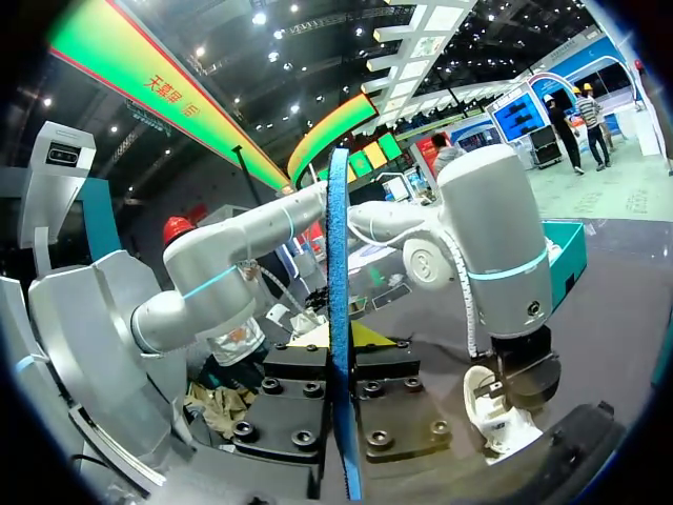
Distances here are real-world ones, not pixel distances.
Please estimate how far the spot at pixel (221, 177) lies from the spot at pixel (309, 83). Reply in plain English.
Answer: Straight line: 4.31 meters.
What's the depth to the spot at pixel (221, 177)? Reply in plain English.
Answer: 6.78 meters, roughly.
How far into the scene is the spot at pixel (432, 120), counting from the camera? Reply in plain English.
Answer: I'd estimate 7.74 meters.
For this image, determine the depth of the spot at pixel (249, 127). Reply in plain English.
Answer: The camera is 6.17 meters from the spot at pixel (249, 127).
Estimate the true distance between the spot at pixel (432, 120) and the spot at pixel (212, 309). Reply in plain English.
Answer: The distance is about 9.92 meters.
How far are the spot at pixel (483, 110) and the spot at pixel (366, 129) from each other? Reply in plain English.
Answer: Close to 5.41 meters.
